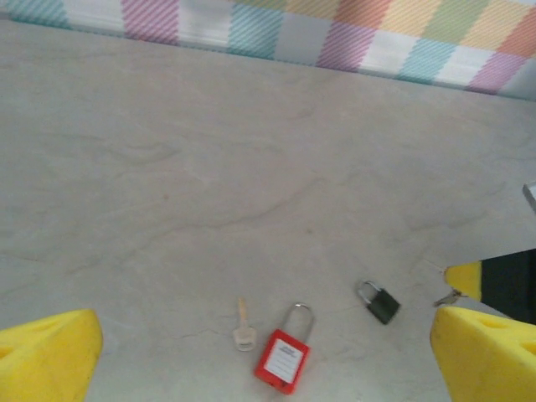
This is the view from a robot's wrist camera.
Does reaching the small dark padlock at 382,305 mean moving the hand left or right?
Right.
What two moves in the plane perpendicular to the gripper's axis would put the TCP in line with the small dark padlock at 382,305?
Move 134 millimeters right and 194 millimeters down.
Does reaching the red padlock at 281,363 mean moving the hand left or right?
Right.
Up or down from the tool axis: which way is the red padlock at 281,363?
You'd move down.
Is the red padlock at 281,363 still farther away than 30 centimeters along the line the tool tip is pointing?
no
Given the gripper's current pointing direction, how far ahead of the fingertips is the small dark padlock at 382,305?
It's 212 millimeters.
